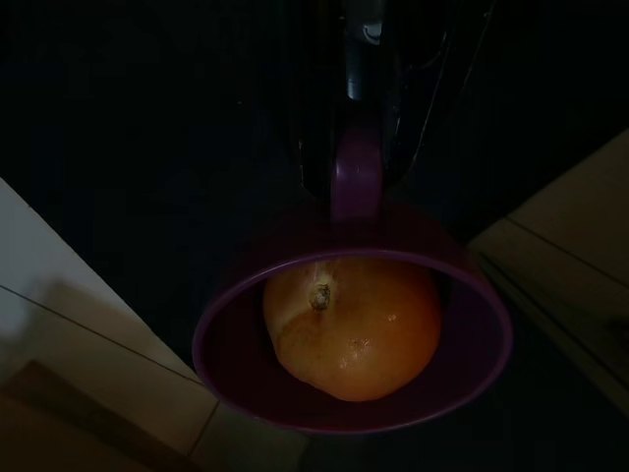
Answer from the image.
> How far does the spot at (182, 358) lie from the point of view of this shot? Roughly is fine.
0.79m.
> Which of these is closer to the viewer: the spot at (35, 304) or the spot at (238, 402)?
The spot at (238, 402).
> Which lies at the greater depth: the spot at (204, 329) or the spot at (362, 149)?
The spot at (204, 329).
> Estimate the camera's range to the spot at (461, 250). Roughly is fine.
0.10m.
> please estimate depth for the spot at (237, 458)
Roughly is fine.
0.83m.
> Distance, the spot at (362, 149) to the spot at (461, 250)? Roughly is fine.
0.04m.
